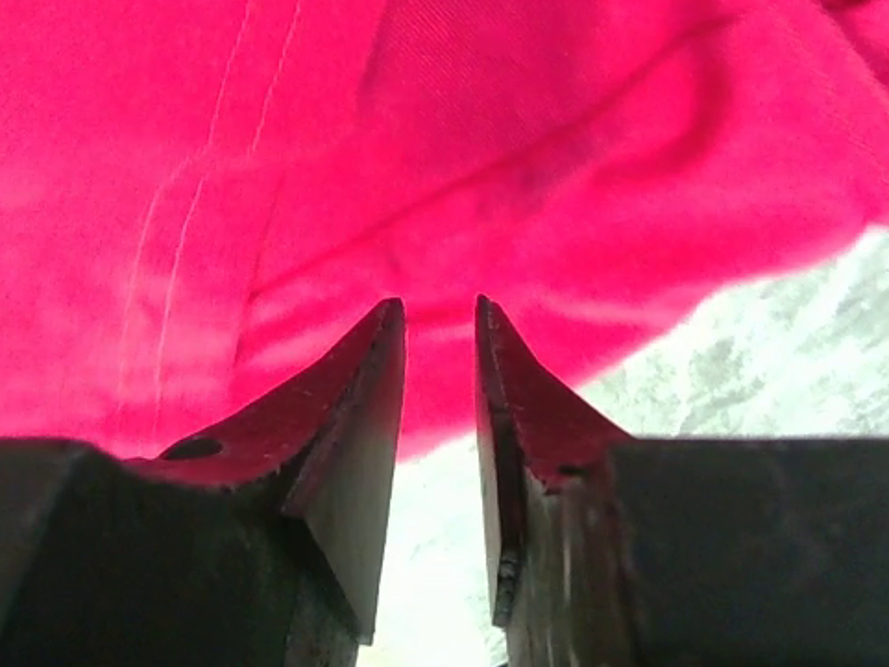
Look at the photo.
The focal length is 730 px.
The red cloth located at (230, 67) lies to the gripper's left.
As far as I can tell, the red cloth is 119 mm from the camera.
